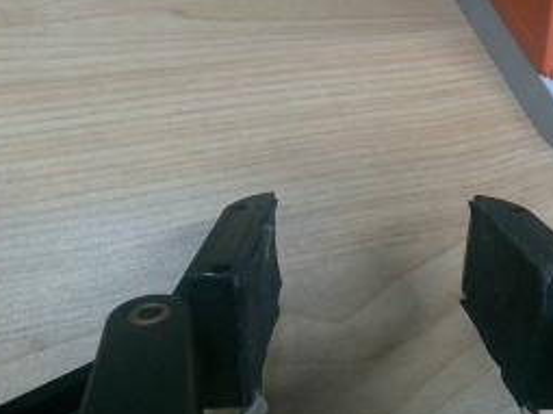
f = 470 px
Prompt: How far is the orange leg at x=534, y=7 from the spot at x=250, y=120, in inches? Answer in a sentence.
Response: A string stretched from the orange leg at x=534, y=7 to the spot at x=250, y=120 would measure 3.6 inches.

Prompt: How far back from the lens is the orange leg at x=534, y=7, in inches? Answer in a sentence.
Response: The range from the camera to the orange leg at x=534, y=7 is 5.2 inches.

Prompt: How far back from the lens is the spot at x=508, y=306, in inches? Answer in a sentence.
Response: From where the picture was taken, the spot at x=508, y=306 is about 3.0 inches away.

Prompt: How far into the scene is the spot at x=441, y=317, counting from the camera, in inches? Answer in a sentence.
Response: Measured from the camera, the spot at x=441, y=317 is 4.4 inches away.

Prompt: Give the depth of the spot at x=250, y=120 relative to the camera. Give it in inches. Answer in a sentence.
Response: From the lens, the spot at x=250, y=120 is about 5.5 inches away.

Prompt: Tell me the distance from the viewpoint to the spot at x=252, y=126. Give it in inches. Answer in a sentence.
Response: The distance from the camera to the spot at x=252, y=126 is 5.4 inches.

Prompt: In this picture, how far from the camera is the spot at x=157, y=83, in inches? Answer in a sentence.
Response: The camera sees the spot at x=157, y=83 at a depth of 5.7 inches.

